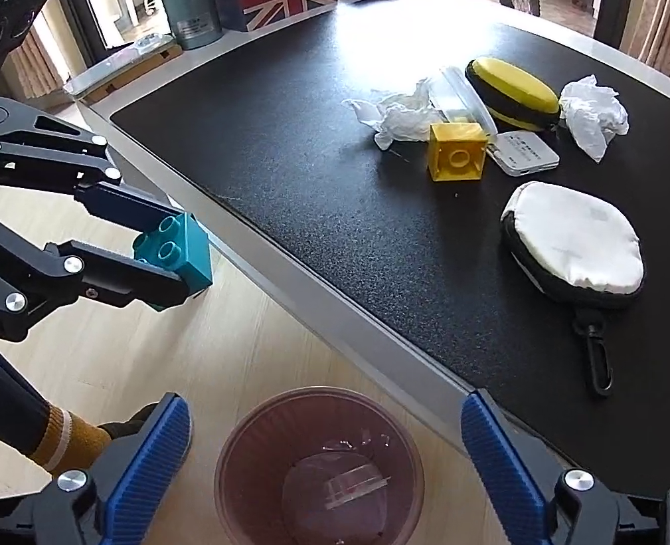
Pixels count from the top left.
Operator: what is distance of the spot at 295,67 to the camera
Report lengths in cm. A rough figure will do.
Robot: 36
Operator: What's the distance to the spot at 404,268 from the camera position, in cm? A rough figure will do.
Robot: 20
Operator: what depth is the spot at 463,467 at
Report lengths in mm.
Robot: 533
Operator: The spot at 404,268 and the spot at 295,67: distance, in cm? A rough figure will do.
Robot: 26
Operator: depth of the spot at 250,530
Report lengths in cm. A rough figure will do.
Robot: 37
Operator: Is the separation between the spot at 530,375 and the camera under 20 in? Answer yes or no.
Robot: yes
